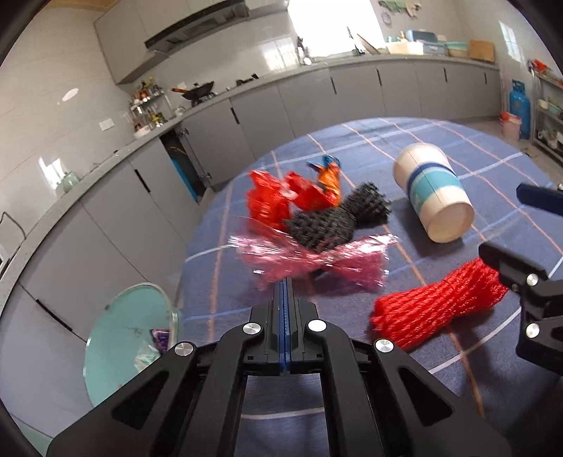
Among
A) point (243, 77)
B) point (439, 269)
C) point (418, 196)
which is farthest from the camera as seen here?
point (243, 77)

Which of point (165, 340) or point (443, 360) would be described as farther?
point (165, 340)

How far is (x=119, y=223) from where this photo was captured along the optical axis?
73.9 centimetres

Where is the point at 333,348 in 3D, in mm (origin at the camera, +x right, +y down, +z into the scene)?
(18, 39, 64)

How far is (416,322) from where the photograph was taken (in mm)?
103

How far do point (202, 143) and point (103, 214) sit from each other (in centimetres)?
119.3

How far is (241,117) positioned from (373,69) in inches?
46.94

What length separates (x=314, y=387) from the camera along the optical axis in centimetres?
11.0

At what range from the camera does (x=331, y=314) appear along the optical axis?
153 millimetres

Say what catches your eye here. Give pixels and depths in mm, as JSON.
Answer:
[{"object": "pink wrapper", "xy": [306, 262], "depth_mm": 164}, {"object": "green bin", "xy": [123, 327], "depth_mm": 289}]

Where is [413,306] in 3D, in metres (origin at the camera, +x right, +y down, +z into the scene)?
(0.084, 0.047, 0.111)

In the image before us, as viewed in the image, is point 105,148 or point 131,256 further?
point 105,148

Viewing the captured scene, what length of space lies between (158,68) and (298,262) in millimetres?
2548

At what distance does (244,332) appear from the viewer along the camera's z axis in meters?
0.075

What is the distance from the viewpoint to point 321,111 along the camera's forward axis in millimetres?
1558

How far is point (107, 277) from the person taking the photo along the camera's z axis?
609 mm

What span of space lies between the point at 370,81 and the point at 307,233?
1877mm

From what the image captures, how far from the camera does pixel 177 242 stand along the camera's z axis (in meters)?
1.153
